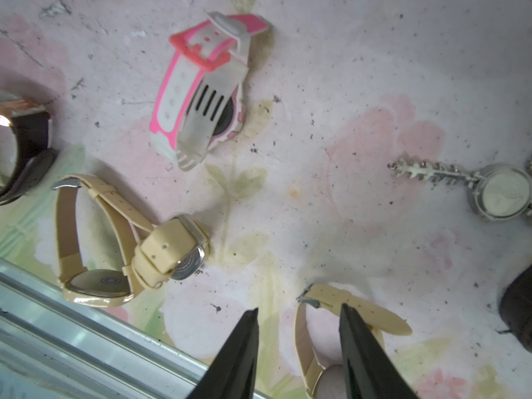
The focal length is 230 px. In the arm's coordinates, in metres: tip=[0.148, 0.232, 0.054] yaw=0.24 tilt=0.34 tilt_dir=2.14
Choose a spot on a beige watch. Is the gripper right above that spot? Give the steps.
Beige watch: at (383, 319)
Spot straight below the gripper: (306, 271)
Gap right in the picture ≈ 0.041 m
Gap up in the picture ≈ -0.010 m
Picture right, in the arm's axes = (cos(yaw), sin(yaw)) = (cos(0.24), sin(0.24)) = (0.971, 0.238)
Picture up, in the arm's axes = (-sin(yaw), cos(yaw)) = (-0.238, 0.971)
Move = gap right * picture right + gap up * picture up = 0.041 * (0.971, 0.238) + (-0.010) * (-0.238, 0.971) = (0.042, 0.000) m
Goal = tip + move = (0.148, 0.232) + (0.042, 0.000) = (0.190, 0.232) m
Distance to move = sqrt(0.042^2 + 0.000^2) = 0.042 m
Lined up (within 0.02 m)? 0.042 >= 0.02, so no
